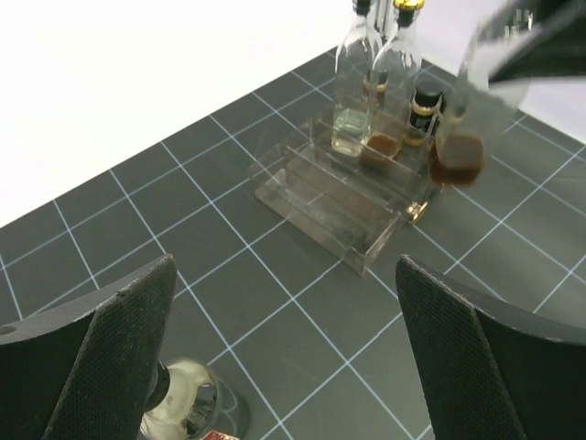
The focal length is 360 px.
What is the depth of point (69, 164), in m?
0.61
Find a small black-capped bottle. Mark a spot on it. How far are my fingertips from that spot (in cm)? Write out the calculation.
Where the fingertips would meet: pixel (285, 266), depth ≈ 14.9 cm
Small black-capped bottle: pixel (426, 101), depth ≈ 55.7 cm
Forward = object depth − fingertip depth = 55.7 − 14.9 = 40.8 cm
Right of the fingertips ≈ 20.9 cm
Down from the fingertips ≈ -20.6 cm
Straight-line distance = √(forward² + right² + down²) = √(40.8² + 20.9² + (-20.6)²) = 50.3 cm
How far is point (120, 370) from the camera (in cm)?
10.0
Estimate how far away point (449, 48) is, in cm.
79.0
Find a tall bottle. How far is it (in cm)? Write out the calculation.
Position in the image: (397, 61)
Edges: (371, 69), (414, 80)
Span in pixels = √((414 − 371)² + (80 − 69)²) = 44 px
True span ≈ 6.0 cm
Distance from the camera = focal length × true span ÷ span in pixels = 360 × 6.0 ÷ 44 = 49.1 cm
